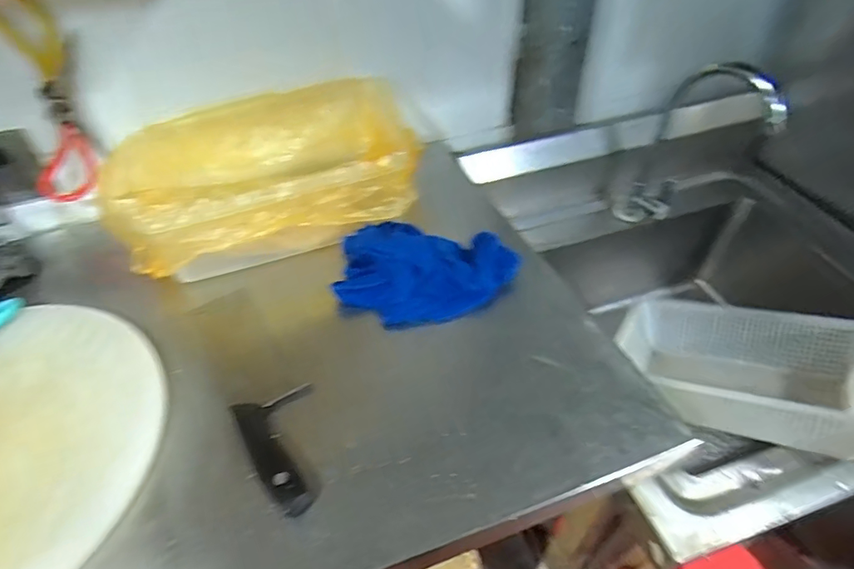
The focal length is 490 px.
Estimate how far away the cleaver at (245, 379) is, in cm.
49.2
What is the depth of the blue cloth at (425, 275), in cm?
57.6
